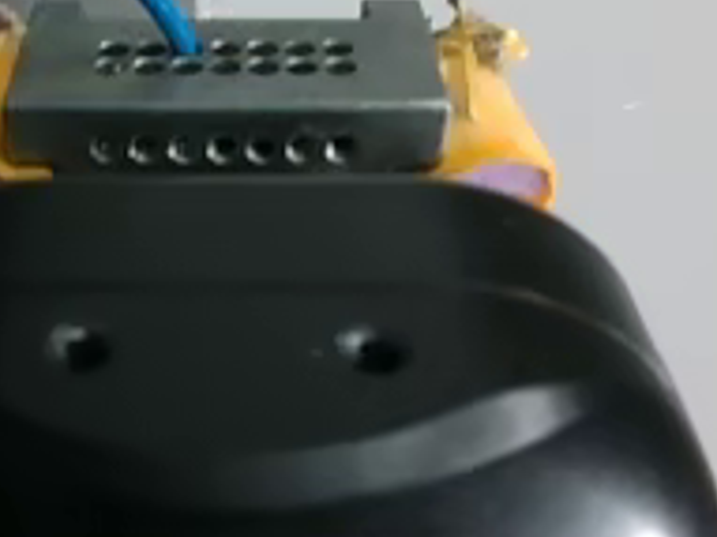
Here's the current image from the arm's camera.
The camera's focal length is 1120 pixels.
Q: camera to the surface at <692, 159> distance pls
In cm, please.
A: 41.6 cm
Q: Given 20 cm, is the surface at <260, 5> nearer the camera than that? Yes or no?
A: No
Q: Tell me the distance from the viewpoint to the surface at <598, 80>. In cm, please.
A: 39.9 cm
